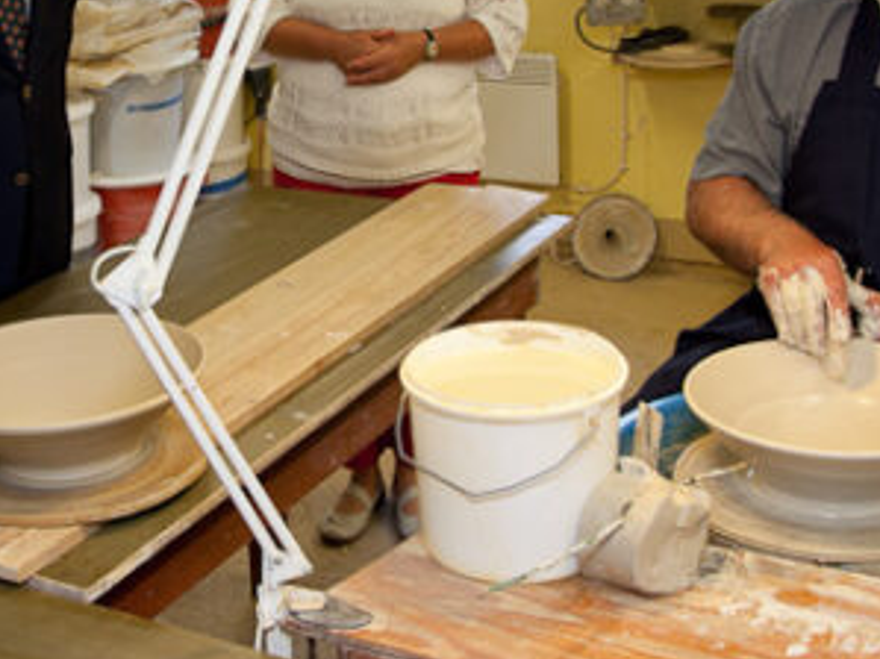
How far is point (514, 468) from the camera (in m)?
1.477
